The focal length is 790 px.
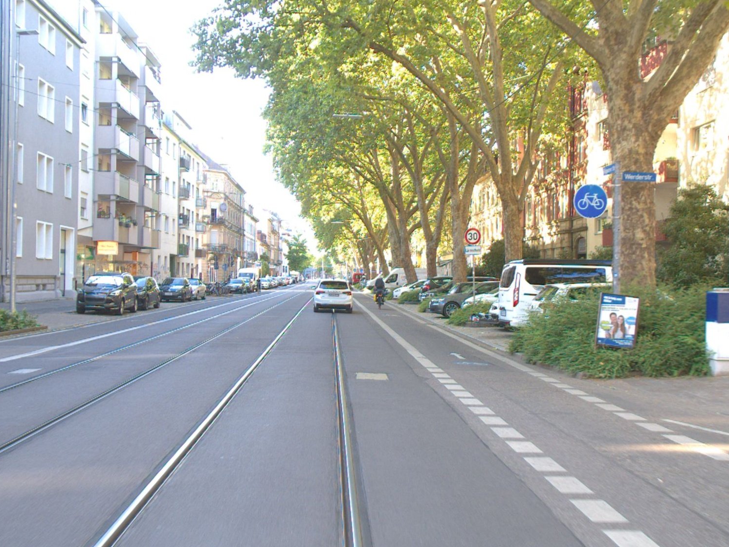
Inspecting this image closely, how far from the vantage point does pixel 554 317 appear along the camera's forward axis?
15575 millimetres

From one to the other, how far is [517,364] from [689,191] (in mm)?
21021

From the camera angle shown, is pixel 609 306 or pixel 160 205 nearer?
pixel 609 306

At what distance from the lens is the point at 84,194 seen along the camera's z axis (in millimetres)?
47969

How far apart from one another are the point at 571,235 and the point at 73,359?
1830 inches

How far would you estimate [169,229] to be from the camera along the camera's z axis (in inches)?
2850

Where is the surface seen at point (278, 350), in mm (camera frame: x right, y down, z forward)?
(-1768, 1500, 16167)

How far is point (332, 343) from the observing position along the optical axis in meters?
18.2

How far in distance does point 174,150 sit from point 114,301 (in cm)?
4507

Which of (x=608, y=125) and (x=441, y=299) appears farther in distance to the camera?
(x=441, y=299)

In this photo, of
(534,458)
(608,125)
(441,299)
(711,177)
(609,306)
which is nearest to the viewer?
(534,458)

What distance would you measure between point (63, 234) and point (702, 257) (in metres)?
33.6

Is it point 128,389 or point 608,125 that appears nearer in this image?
point 128,389

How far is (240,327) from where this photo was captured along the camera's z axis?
2331 centimetres

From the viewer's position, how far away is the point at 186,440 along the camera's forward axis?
292 inches

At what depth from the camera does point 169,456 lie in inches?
265

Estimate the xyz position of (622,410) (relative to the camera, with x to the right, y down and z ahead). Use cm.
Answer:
(320, 162, 988)

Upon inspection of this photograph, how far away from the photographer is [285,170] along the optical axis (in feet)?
225

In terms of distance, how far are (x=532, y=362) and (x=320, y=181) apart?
6052 centimetres

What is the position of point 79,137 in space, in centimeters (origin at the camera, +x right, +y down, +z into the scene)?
(-1689, -767, 4644)

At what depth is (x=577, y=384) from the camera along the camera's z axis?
1240 cm

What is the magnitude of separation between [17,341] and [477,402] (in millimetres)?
13250

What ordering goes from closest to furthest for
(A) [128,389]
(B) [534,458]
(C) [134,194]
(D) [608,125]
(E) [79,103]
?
(B) [534,458]
(A) [128,389]
(D) [608,125]
(E) [79,103]
(C) [134,194]
